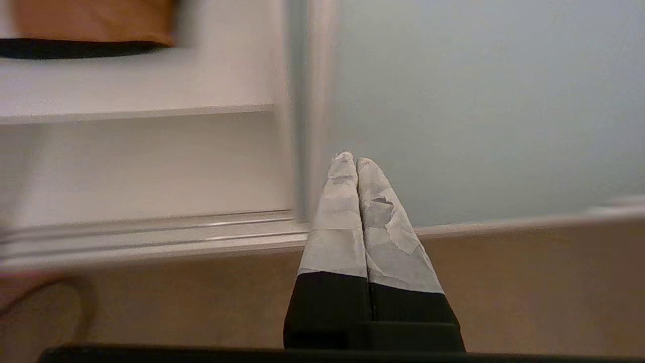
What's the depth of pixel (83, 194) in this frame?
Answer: about 91.8 cm
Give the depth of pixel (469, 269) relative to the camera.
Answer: about 101.4 cm
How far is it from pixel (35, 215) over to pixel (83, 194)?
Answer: about 12.5 cm
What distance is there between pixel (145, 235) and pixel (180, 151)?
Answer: about 27.4 cm
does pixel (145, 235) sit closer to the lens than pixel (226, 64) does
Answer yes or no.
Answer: no
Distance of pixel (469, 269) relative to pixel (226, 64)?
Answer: about 92.4 cm
